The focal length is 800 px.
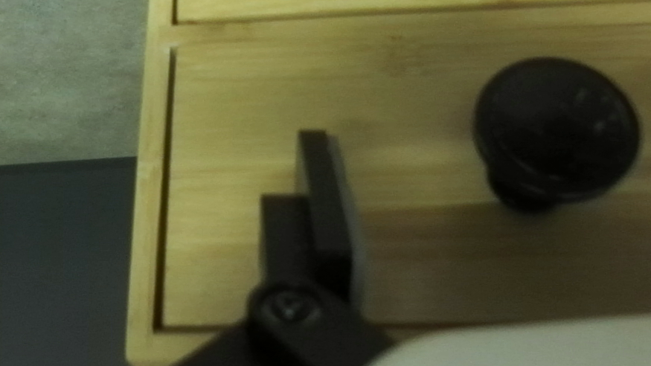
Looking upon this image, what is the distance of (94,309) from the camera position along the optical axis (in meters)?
0.458

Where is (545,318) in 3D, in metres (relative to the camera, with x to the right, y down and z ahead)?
(0.042, 0.026, 0.164)

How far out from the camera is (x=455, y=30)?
0.191 metres

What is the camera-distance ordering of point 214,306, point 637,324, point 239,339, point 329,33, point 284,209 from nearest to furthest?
1. point 637,324
2. point 239,339
3. point 284,209
4. point 214,306
5. point 329,33

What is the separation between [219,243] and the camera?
0.169m

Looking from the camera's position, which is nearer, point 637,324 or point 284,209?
point 637,324

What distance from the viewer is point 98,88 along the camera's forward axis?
37.7 cm

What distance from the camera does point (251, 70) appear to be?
0.186 metres

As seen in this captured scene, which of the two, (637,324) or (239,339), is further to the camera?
(239,339)

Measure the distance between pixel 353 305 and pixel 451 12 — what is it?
3.88 inches

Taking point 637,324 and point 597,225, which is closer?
point 637,324

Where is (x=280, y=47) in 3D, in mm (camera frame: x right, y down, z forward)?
(-11, -33, 189)

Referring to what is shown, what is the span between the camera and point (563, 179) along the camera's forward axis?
157 millimetres

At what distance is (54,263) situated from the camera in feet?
1.527

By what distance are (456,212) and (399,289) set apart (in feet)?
0.069

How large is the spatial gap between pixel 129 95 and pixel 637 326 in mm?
329

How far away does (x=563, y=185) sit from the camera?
0.157 meters

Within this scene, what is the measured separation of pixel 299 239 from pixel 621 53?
10.2 centimetres

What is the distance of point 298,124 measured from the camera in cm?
18.0

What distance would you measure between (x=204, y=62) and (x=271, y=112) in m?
0.021

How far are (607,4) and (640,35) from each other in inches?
0.42

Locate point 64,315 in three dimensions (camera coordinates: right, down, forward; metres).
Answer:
(-0.154, 0.078, 0.458)

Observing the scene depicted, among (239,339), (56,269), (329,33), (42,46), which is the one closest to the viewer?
(239,339)
